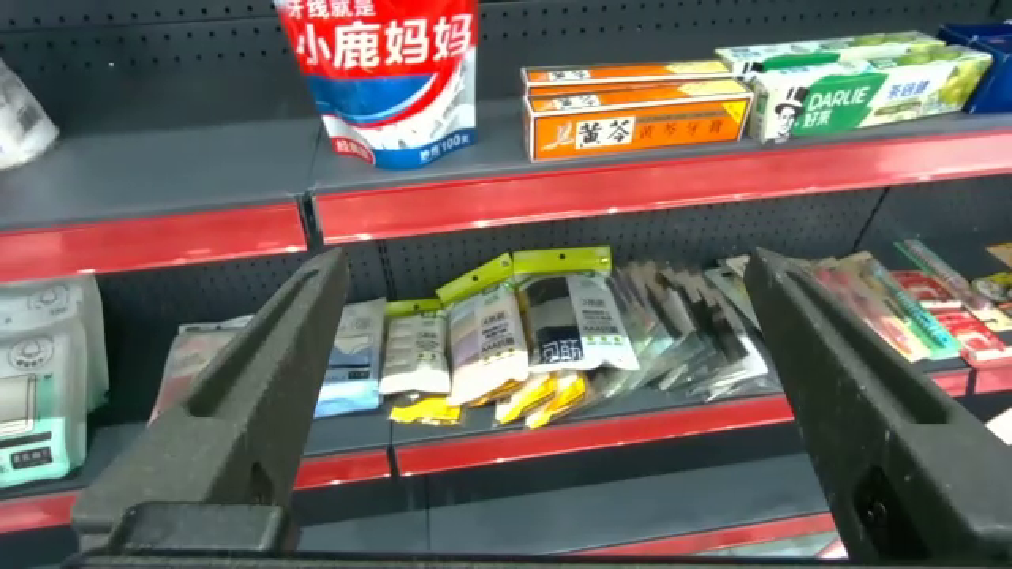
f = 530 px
Check whether the width of the white pack at column 416, row 370 is under 20 centimeters. Yes
which one is more distant the white pack at column 416, row 370 or the green pack at column 845, row 95 The white pack
